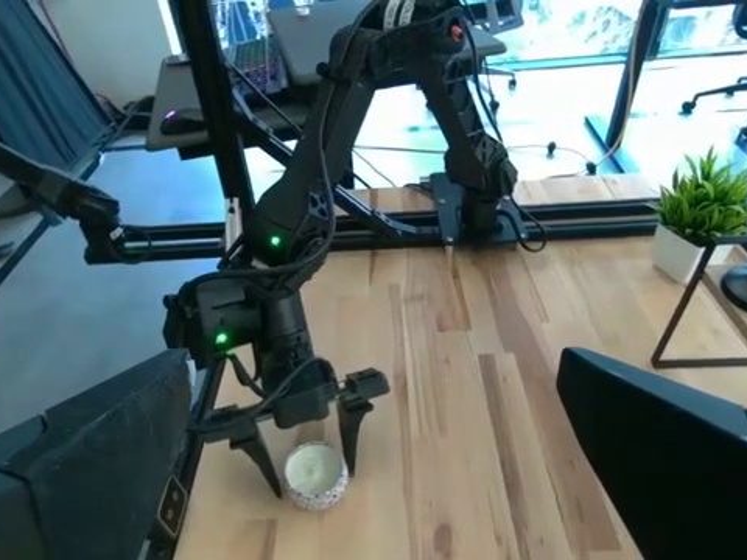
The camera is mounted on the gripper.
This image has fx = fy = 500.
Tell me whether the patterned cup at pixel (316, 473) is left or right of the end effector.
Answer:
Left.
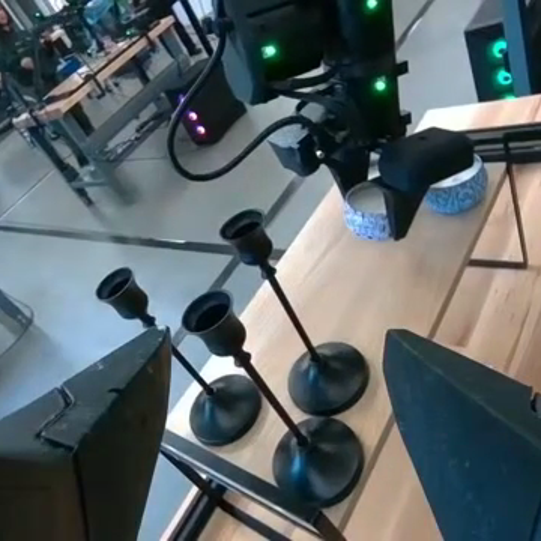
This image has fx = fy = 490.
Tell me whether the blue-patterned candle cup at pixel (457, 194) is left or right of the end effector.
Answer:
Right.
